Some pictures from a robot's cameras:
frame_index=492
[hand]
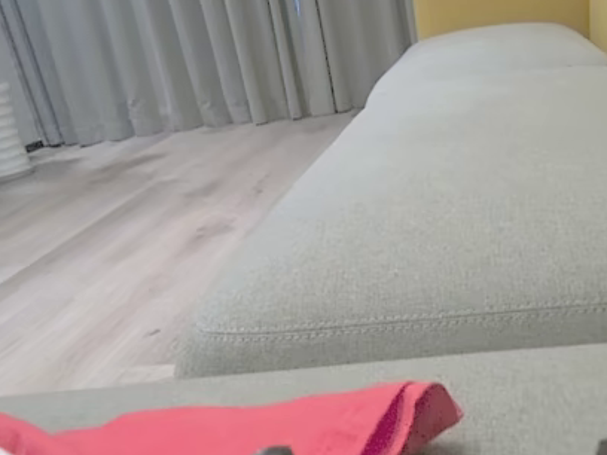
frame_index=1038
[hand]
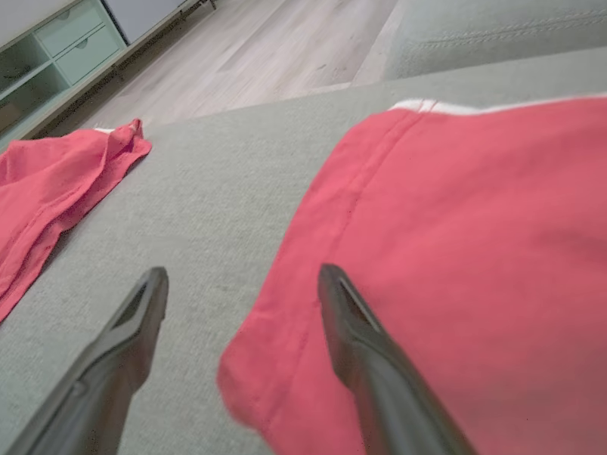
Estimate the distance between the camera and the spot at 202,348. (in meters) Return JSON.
{"answer_m": 0.16}
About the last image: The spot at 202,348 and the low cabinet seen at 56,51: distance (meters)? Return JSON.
{"answer_m": 2.11}
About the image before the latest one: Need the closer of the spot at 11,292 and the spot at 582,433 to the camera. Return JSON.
{"answer": "spot at 582,433"}
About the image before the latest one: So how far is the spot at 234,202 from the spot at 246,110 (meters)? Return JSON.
{"answer_m": 1.48}
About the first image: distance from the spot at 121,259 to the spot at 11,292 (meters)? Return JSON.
{"answer_m": 0.27}
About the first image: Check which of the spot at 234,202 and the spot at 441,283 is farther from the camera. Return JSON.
{"answer": "spot at 234,202"}
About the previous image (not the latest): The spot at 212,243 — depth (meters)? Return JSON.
{"answer_m": 2.02}
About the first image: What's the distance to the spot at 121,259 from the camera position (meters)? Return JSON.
{"answer_m": 2.02}
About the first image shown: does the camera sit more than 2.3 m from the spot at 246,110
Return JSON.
{"answer": true}
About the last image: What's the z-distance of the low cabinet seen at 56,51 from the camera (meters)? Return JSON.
{"answer_m": 1.67}
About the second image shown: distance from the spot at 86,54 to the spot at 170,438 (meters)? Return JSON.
{"answer_m": 2.22}
